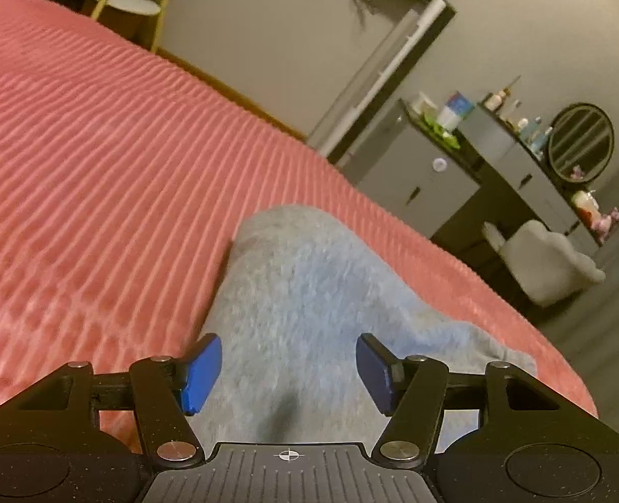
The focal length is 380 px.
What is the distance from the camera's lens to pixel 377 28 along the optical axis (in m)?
1.477

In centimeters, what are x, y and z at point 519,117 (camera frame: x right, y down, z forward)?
(99.3, -62.8, 149.2)

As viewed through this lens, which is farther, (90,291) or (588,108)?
(588,108)

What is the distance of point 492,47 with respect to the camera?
1.352 m

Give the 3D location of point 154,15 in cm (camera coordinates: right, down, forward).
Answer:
(-72.0, -111.8, 141.3)

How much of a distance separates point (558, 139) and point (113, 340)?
1980 mm

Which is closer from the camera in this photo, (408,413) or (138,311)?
(408,413)

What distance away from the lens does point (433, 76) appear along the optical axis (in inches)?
58.13

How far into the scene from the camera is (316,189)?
0.478 meters

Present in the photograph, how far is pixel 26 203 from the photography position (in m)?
0.212

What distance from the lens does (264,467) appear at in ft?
0.189

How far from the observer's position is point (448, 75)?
1.461m

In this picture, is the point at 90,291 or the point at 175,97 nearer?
the point at 90,291

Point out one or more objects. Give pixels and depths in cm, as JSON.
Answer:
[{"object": "white chair", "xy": [544, 265], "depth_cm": 125.4}, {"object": "pink ribbed bedspread", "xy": [59, 179], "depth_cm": 24.4}, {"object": "small round side table", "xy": [125, 2], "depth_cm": 122.1}, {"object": "grey dresser", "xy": [428, 174], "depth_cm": 135.7}]

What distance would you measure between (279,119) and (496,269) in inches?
48.85

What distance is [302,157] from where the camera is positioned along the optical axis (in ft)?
1.714

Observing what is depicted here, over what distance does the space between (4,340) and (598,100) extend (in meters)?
2.169

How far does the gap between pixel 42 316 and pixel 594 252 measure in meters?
1.923
